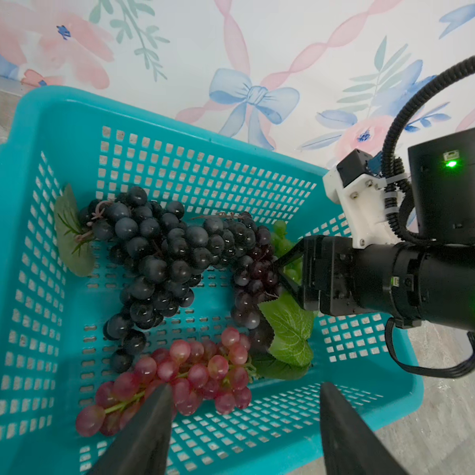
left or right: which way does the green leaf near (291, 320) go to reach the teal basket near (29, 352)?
left

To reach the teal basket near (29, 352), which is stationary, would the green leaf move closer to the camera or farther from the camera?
closer

